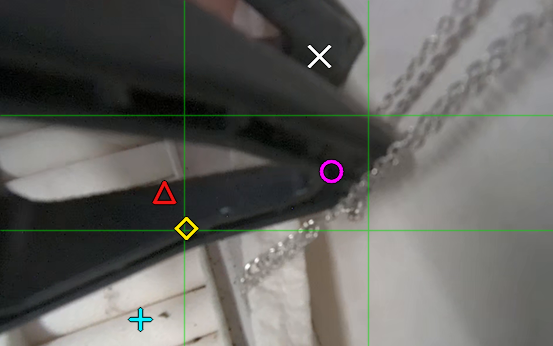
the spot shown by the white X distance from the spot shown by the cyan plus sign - 145 mm
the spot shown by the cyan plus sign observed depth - 176 mm
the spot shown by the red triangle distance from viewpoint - 73 mm
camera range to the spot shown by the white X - 84 mm
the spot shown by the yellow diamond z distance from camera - 72 mm
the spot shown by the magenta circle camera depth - 73 mm
